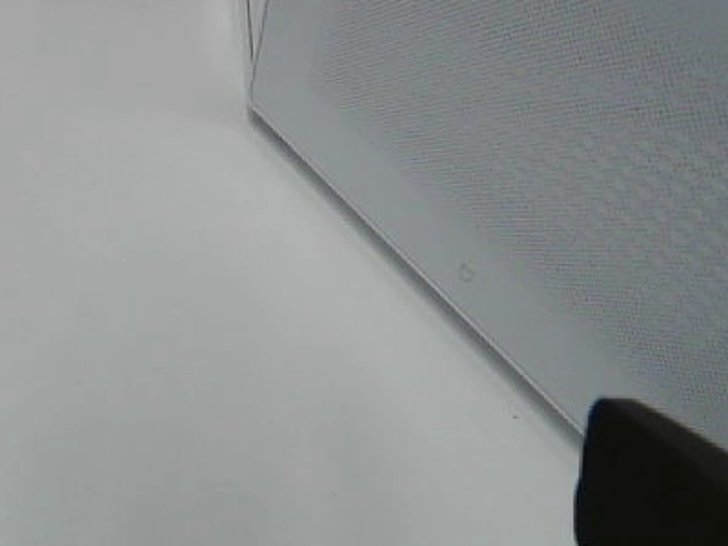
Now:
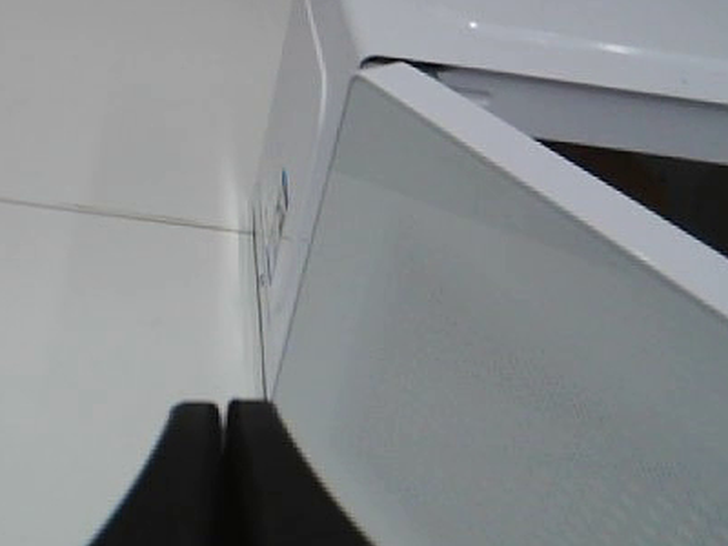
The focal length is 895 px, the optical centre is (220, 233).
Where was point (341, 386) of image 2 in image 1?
[324, 25]
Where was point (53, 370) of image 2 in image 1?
[43, 50]
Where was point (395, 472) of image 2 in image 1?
[376, 99]
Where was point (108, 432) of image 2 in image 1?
[101, 101]
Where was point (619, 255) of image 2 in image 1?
out of view
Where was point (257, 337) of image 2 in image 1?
[245, 17]
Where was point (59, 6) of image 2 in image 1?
out of view
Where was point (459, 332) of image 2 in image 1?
out of view
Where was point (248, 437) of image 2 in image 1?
on the gripper
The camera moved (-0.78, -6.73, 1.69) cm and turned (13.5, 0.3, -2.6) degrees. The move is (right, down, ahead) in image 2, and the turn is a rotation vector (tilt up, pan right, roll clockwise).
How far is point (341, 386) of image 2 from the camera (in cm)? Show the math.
In image 1: (324, 25)
Lens distortion: small
Without the rotation = (324, 25) rotated by (-13.5, -0.3, 2.6) degrees = (321, 244)
Parallax in y = 244 - 386 = -142 px
Pixels from centre = 244 - 233 = 11 px
Depth = (focal length * move down - pixels from centre * move ahead) / parallax = (895 * (-6.73) - 11 * 1.69) / (-142) = (-6023.35 - 18.59) / (-142) = -6041.94 / (-142) = 42.5 cm
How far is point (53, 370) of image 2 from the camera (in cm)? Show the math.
In image 1: (43, 50)
Lens distortion: small
Without the rotation = (43, 50) rotated by (-13.5, -0.3, 2.6) degrees = (45, 255)
Parallax in y = 255 - 370 = -115 px
Pixels from centre = 255 - 233 = 22 px
Depth = (focal length * move down - pixels from centre * move ahead) / parallax = (895 * (-6.73) - 22 * 1.69) / (-115) = (-6023.35 - 37.18) / (-115) = -6060.53 / (-115) = 52.7 cm
